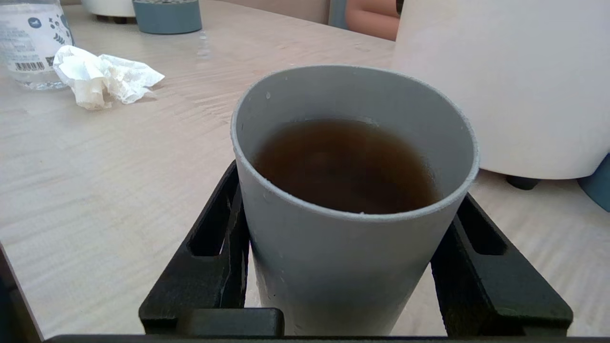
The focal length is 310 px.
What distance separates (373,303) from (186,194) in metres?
0.18

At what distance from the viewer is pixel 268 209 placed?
0.07 meters

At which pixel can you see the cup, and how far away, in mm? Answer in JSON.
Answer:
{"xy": [333, 267], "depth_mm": 69}

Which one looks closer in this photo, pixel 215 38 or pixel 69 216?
pixel 69 216

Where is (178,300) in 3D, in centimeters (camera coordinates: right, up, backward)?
(-2.6, -2.6, -6.4)

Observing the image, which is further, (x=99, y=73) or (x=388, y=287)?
(x=99, y=73)

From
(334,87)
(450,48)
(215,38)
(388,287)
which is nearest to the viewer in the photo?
(388,287)

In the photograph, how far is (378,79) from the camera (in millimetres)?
106

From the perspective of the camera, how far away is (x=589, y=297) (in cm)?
17.4

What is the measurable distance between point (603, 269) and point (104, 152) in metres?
0.38

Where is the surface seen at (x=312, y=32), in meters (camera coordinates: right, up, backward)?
(0.017, 0.319, -0.687)

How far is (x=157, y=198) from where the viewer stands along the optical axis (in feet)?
0.73

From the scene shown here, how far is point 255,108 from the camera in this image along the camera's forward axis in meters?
0.09

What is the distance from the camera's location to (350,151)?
0.12 metres

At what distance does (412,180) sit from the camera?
0.11 metres

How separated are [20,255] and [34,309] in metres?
0.04

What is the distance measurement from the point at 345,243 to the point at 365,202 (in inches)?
2.43

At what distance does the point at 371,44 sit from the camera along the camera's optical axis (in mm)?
629
